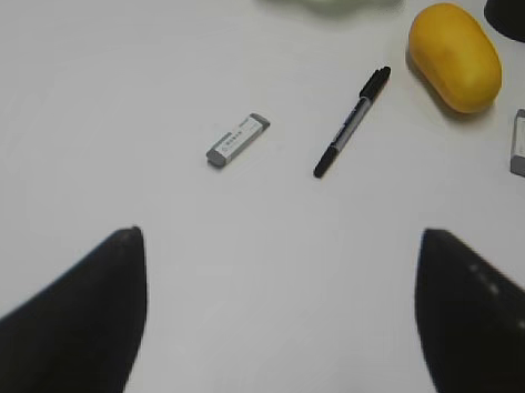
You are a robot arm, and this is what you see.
<question>Is the left half of the image free of the smooth yellow-orange oval mango?
[A] no [B] yes</question>
<answer>B</answer>
<question>Which direction, right or left, would you tug the smooth yellow-orange oval mango to get it farther from the middle of the image?
[A] left [B] right</question>
<answer>B</answer>
